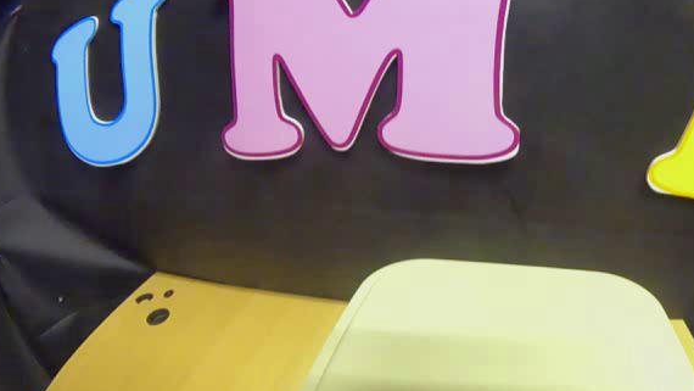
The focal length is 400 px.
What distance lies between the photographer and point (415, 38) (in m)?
0.342

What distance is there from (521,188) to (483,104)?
0.382 ft

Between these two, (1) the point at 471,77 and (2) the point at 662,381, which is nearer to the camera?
(2) the point at 662,381

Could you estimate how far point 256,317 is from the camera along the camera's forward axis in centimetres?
64.1

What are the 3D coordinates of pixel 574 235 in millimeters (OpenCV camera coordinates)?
(266, 50, 404)

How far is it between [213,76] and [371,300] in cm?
36.0

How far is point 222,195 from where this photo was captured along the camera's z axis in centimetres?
54.2

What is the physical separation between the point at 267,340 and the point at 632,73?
63.0 centimetres

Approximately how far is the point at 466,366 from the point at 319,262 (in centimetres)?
41.8

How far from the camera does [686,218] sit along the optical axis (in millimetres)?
330

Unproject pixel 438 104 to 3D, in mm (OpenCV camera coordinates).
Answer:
(84, -103, 370)

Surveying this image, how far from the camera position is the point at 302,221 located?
1.722ft

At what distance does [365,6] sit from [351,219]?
0.938ft

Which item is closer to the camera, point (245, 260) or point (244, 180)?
point (244, 180)

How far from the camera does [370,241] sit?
511 millimetres

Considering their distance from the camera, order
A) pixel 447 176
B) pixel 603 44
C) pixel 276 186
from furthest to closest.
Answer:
pixel 276 186, pixel 447 176, pixel 603 44

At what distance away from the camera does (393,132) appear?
0.404 m

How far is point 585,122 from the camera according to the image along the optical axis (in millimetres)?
327

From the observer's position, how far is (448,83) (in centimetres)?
35.6

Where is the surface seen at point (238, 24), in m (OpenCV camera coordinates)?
(-0.144, -0.213, 0.388)

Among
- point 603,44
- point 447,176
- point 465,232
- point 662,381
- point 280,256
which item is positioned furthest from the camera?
point 280,256

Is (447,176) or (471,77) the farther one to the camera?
(447,176)

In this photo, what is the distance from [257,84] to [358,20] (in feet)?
0.448
